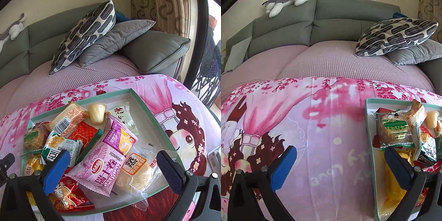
distance camera the point at (393, 160)
(in meters) Roughly is fine. Digits only.
0.08
distance camera the yellow packet seen at (393, 183)
(in meters) Roughly is fine. Digits only.
0.09
distance camera the point at (372, 111)
(in meters) Roughly is fine. Digits only.
0.21
distance camera the pink cloth seen at (323, 135)
(in meters) Roughly is fine. Digits only.
0.19
distance camera the point at (257, 135)
(in meters) Roughly is fine. Digits only.
0.19
distance camera the point at (374, 125)
(in meters) Roughly is fine. Digits only.
0.19
please estimate depth for the point at (297, 110)
(in meters) Roughly is fine. Digits only.
0.23
Is the point at (346, 138) out past 0.34 metres from the camera? Return a boolean.
false
